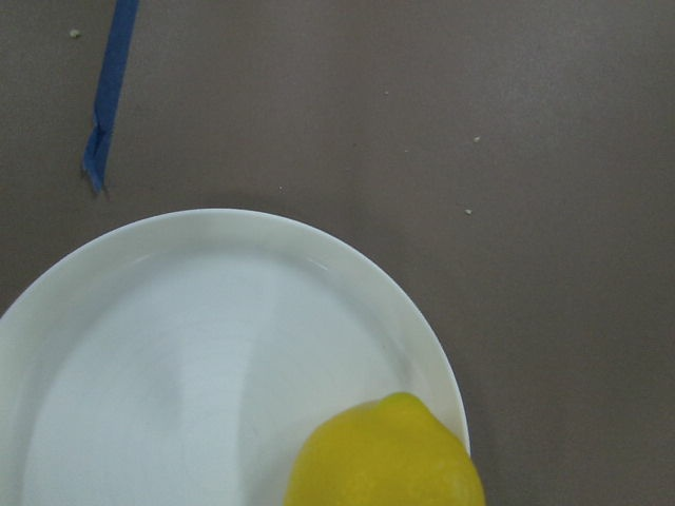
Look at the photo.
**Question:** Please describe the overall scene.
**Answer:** A round white plate holding a yellow lemon rests on a brownish-grey surface, with both objects cut off by the edge of the photo. A strip of blue tape lies on the surface near the upper left, and a few small crumbs are scattered about.

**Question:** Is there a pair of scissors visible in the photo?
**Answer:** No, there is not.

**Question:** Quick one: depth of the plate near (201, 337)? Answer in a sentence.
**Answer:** The estimated depth of the plate near (201, 337) from the camera is 19.2 cm.

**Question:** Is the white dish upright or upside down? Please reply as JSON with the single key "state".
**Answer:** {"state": "upright"}

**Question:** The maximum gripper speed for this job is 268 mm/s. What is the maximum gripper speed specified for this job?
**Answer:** The maximum gripper speed for this job is 268 mm/s.

